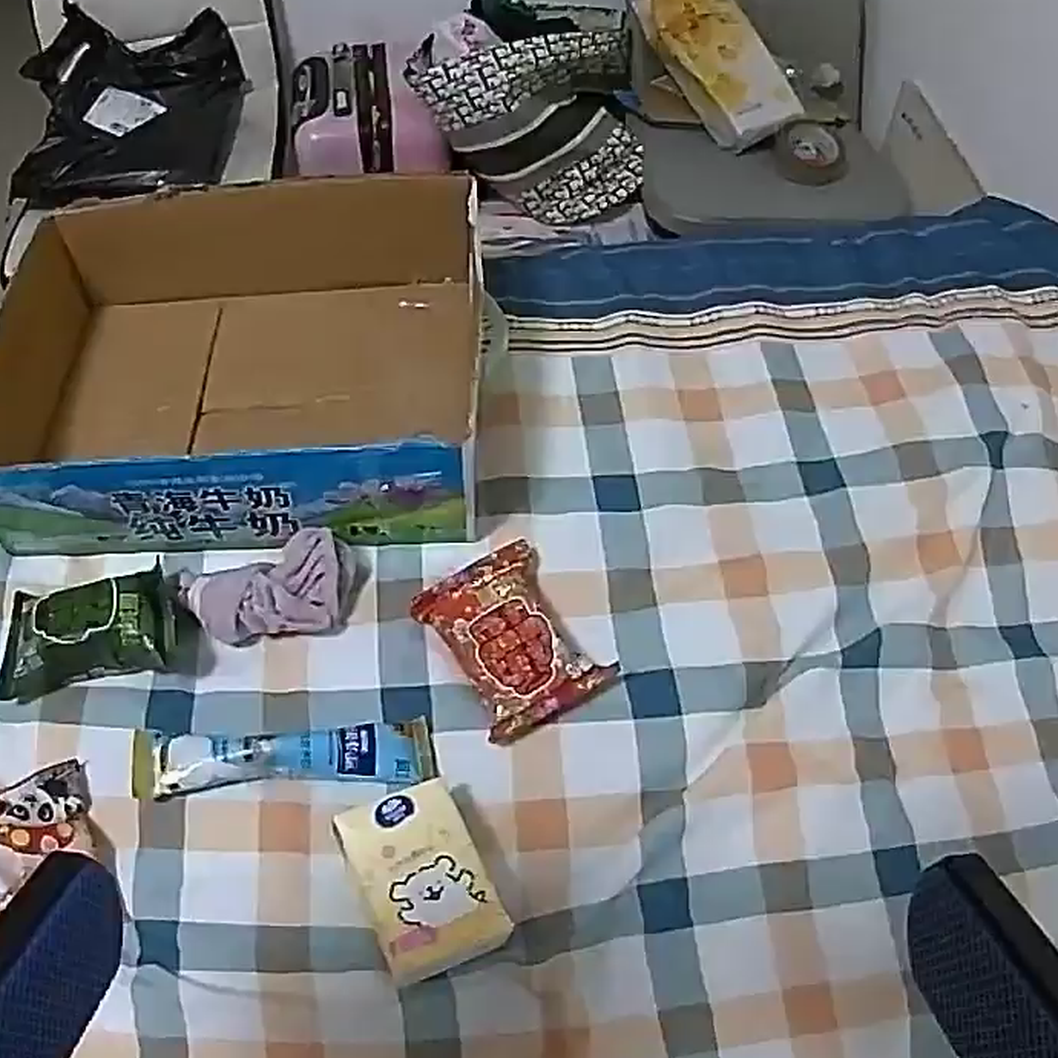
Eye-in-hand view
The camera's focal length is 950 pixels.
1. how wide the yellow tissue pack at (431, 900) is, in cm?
Approx. 6.4 centimeters
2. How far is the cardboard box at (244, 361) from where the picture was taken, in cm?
Approx. 67.6 centimeters
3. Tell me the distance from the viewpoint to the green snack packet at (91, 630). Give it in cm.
Approx. 51.8 centimeters
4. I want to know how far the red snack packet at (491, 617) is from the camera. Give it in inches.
Approx. 21.7 inches
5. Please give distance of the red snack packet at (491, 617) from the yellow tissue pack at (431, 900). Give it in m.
Approx. 0.174 meters
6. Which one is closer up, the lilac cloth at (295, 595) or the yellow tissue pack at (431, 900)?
The yellow tissue pack
